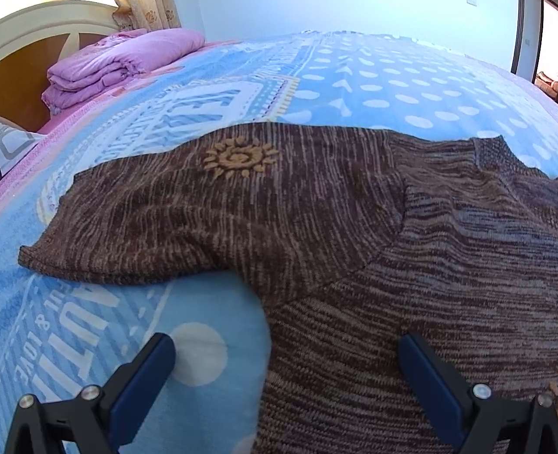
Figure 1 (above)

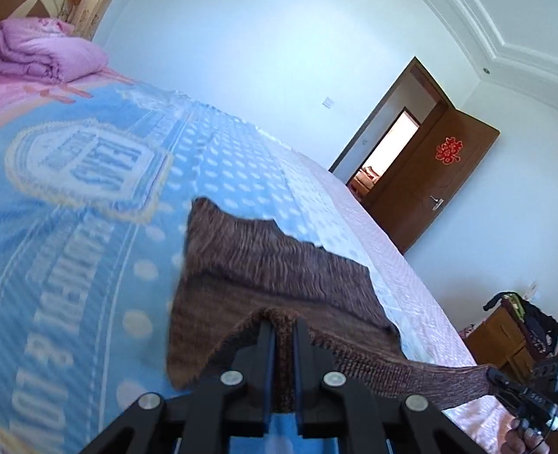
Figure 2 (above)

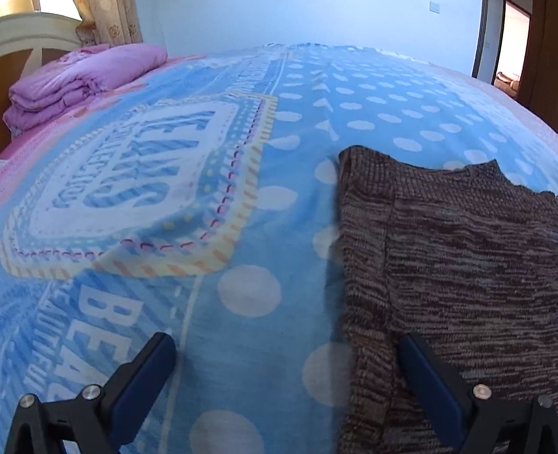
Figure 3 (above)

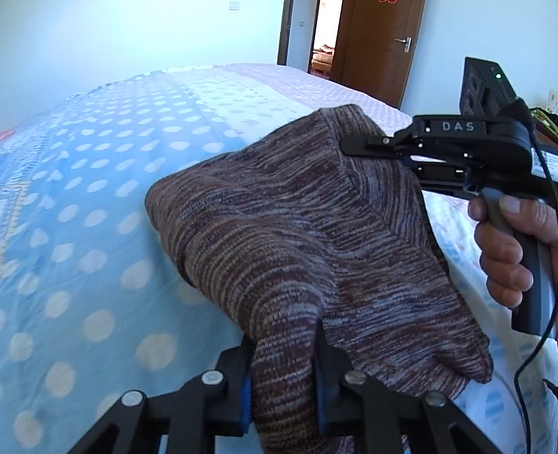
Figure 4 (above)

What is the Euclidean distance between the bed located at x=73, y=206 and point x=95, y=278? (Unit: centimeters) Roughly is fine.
14
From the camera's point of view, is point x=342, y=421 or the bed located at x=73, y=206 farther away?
bed located at x=73, y=206
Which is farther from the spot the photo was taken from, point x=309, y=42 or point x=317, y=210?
point x=309, y=42
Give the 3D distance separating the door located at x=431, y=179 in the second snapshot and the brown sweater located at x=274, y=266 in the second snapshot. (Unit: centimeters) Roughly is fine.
268
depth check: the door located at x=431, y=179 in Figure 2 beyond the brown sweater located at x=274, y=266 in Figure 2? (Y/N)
Y
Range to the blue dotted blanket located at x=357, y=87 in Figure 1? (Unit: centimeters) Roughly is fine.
30
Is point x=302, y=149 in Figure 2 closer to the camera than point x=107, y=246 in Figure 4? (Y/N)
N
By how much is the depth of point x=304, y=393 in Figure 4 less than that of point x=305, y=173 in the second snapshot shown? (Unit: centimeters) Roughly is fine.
105
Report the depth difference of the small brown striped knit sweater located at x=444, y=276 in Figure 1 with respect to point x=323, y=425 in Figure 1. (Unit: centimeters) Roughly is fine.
4
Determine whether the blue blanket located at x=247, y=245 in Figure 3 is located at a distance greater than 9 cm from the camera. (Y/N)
Y
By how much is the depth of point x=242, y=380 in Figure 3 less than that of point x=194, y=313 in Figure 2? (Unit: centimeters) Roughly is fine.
17
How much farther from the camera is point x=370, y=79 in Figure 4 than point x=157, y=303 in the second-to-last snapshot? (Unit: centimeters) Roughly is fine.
209
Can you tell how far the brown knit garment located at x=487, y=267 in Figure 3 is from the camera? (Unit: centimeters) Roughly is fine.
12
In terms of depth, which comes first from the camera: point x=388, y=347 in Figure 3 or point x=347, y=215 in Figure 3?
point x=388, y=347 in Figure 3
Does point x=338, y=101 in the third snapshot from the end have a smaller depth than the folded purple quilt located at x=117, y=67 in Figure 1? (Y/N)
N
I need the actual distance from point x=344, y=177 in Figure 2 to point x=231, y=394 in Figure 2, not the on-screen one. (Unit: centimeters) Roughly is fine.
483
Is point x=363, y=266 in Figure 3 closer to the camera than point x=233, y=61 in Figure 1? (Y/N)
Y
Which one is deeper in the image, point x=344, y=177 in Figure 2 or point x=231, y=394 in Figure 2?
point x=344, y=177 in Figure 2
